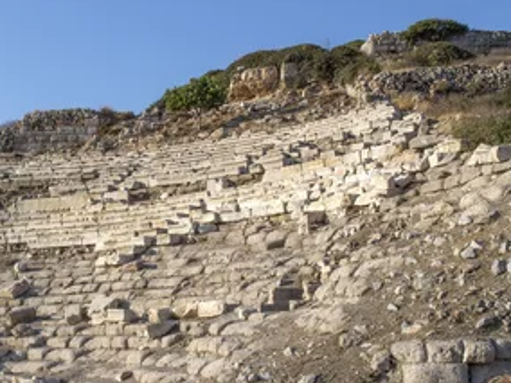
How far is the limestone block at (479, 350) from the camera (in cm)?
791.4
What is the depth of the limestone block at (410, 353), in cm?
826.6
